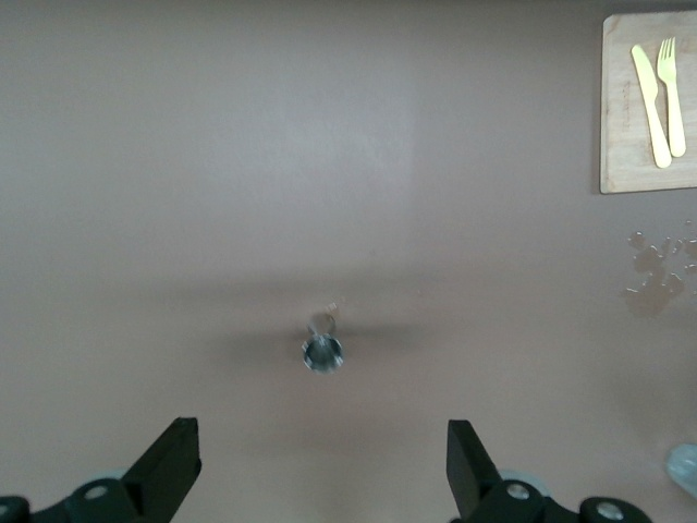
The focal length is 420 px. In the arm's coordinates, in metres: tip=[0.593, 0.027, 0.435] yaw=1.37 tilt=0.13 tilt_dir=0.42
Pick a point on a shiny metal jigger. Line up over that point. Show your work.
Shiny metal jigger: at (322, 351)
Spot straight below the gripper: (321, 251)
Offset right in the picture ≈ -0.002 m
Offset up in the picture ≈ -0.119 m
Picture right, in the arm's axes = (cos(yaw), sin(yaw)) = (cos(1.37), sin(1.37)) = (0.199, 0.980)
Picture up, in the arm's axes = (-sin(yaw), cos(yaw)) = (-0.980, 0.199)
Move = offset right * picture right + offset up * picture up = -0.002 * (0.199, 0.980) + (-0.119) * (-0.980, 0.199) = (0.116, -0.026) m
Goal = tip + move = (0.593, 0.027) + (0.116, -0.026) = (0.709, 0.001) m
Length of the move = sqrt(0.116^2 + (-0.026)^2) = 0.119 m
Lined up already (within 0.02 m)? 0.119 >= 0.02, so no
